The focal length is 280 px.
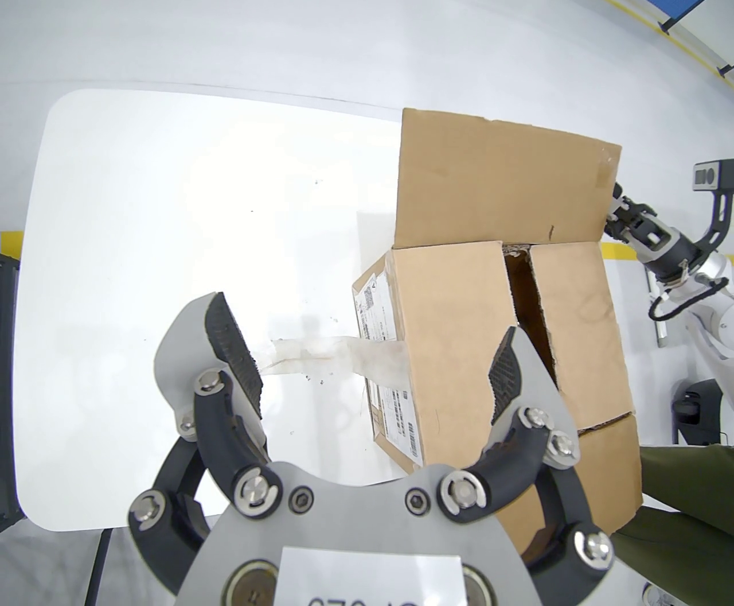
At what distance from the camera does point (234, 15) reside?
1.092 meters

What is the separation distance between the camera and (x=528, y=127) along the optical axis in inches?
11.15

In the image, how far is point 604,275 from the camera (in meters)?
0.352

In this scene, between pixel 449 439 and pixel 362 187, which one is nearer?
pixel 449 439

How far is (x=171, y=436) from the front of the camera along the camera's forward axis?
1.083ft

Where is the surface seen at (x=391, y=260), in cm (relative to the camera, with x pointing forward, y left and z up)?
(26.8, -3.5, 4.6)

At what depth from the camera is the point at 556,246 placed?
33.2 centimetres

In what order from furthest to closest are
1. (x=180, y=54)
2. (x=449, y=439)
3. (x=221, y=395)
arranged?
(x=180, y=54) > (x=449, y=439) > (x=221, y=395)

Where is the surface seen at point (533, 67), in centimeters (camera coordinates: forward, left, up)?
(154.1, -107.6, 145.6)

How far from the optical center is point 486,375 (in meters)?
0.279

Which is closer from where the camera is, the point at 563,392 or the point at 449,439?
the point at 449,439

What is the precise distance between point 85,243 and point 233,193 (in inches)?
7.85

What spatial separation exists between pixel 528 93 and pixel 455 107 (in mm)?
576

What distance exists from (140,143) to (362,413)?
1.640ft

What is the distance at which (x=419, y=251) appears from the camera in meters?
0.276

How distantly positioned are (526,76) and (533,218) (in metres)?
1.910

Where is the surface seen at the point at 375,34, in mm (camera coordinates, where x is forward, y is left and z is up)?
(1269, -95, 1340)

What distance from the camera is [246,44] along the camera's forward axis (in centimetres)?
108.7

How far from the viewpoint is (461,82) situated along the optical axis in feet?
4.470

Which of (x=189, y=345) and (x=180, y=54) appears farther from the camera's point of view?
(x=180, y=54)

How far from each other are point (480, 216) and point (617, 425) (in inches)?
12.13

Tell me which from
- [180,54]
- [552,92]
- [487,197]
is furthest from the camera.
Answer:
[552,92]

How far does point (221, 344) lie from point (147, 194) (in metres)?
0.392
